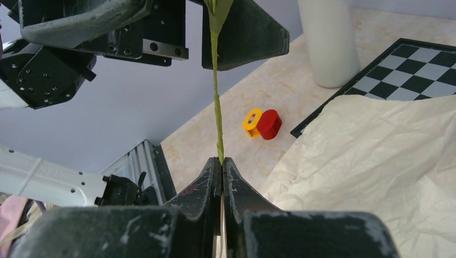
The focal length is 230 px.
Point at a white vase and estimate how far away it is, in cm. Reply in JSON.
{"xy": [325, 13], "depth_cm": 40.3}
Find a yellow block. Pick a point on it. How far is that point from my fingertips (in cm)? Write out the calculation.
Where the fingertips would meet: at (221, 162), depth: about 14.9 cm
Yellow block: at (252, 118), depth: about 53.7 cm
Forward = object depth - fingertip depth = 53.7 - 14.9 = 38.8 cm
Right of the fingertips: about 6.0 cm
Down from the fingertips: about -4.8 cm
Straight-line distance = sqrt(forward^2 + right^2 + down^2) = sqrt(38.8^2 + 6.0^2 + (-4.8)^2) = 39.6 cm
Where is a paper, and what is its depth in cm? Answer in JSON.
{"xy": [369, 160], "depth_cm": 34.5}
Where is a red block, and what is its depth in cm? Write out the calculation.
Location: (268, 126)
Edges: (262, 137), (276, 111)
Size in the image = sqrt((276 - 262)^2 + (137 - 111)^2) = 30 px
Physical size: about 6.5 cm
Depth = focal length * physical size / size in the image = 230 * 6.5 / 30 = 49.8 cm
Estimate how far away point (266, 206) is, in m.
0.074
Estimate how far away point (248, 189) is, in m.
0.093
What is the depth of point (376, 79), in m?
0.452
